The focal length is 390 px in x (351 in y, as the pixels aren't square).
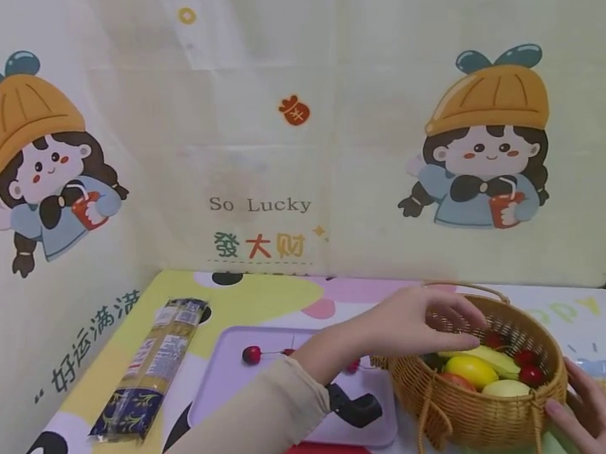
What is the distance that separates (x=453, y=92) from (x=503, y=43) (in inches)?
4.16

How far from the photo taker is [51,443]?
56.5cm

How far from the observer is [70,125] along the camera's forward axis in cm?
70.7

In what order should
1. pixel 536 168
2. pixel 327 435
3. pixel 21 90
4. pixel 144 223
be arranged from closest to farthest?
pixel 327 435
pixel 21 90
pixel 536 168
pixel 144 223

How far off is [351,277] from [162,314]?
39.1 centimetres

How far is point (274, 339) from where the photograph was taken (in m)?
0.695

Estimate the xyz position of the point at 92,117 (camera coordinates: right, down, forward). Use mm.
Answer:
(-389, -224, 729)

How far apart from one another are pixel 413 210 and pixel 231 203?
0.375 m

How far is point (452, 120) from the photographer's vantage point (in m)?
0.690

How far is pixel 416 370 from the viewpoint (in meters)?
0.509

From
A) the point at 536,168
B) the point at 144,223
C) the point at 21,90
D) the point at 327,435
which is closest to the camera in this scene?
the point at 327,435

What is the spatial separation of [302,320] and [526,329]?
373 millimetres

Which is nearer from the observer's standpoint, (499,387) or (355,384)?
(499,387)

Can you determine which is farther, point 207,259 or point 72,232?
point 207,259

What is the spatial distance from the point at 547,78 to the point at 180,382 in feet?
2.690

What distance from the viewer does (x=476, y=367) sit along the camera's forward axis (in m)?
0.594

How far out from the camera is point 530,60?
61.7 centimetres

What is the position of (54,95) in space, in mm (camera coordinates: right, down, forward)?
(-421, -248, 669)

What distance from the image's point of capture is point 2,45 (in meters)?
0.577

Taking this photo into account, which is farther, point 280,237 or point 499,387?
point 280,237

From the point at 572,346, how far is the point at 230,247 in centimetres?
67.9

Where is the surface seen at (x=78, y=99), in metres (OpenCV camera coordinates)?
(-0.404, -0.255, 0.712)

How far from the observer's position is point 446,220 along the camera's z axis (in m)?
0.792
